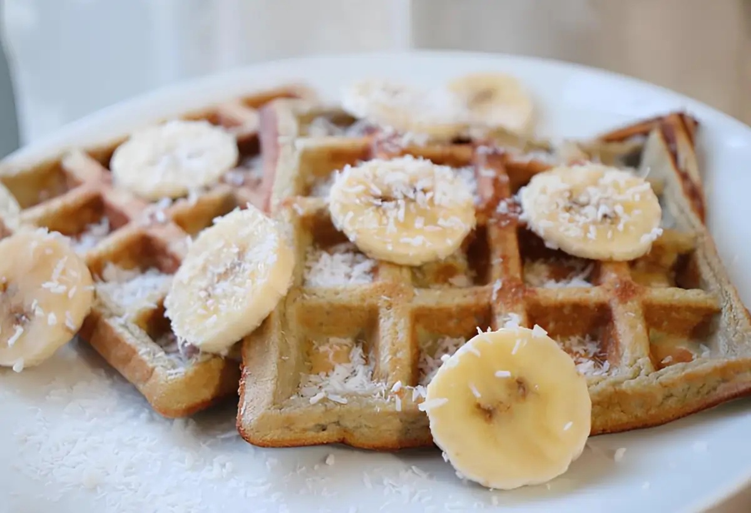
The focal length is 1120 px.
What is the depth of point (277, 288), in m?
0.23
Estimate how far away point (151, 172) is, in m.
0.28
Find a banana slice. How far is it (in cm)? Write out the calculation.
Location: (510, 408)
Edges: (427, 390), (589, 425)
Apparent span = sqrt((589 - 427)**2 + (425 - 390)**2) = 166 px
True span ~ 3.1 cm
Depth = focal length * true span / apparent span = 1120 * 3.1 / 166 = 20.9 cm
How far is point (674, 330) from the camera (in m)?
0.24
